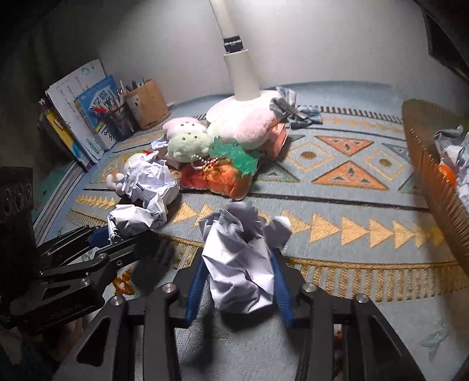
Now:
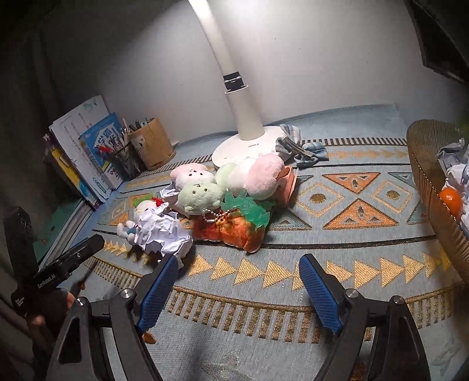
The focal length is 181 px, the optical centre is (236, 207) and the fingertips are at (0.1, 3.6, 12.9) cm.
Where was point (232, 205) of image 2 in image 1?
[221, 152]
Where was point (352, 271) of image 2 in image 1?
[339, 226]
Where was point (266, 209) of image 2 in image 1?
[254, 157]
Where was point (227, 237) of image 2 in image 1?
[214, 184]
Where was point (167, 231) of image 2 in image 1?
[154, 177]
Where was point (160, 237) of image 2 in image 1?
[147, 182]
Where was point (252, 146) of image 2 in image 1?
[246, 106]
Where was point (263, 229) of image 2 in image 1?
[250, 177]
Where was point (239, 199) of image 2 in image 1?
[228, 146]
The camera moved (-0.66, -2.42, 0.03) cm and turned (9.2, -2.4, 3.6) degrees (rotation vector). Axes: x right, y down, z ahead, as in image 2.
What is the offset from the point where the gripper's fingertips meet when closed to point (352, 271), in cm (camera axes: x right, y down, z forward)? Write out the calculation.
Match in image 1: (339, 226)
Lens distortion: too large to triangulate
Estimated depth: about 12.6 cm
Right of the camera: about 10.1 cm
Down from the camera: about 5.6 cm
From the fingertips = (right, down, depth) - fingertips = (10.1, 5.6, 12.6) - (0.1, 3.6, 12.9) = (10.0, 2.0, -0.3) cm
Would the fingertips close on that exact spot? no
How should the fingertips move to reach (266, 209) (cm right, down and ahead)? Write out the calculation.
Match in image 1: (254, 157)
Lens distortion: too large to triangulate
Estimated depth: about 18.4 cm
Right of the camera = (x - centre x) * depth / focal length = (266 - 236) * 18.4 / 181 = 3.0 cm
Down from the camera = (y - centre y) * depth / focal length = (209 - 207) * 18.4 / 181 = 0.2 cm
From the fingertips = (right, down, depth) - fingertips = (3.0, 0.2, 18.4) - (0.1, 3.6, 12.9) = (2.9, -3.4, 5.5) cm
Would the fingertips close on that exact spot? no
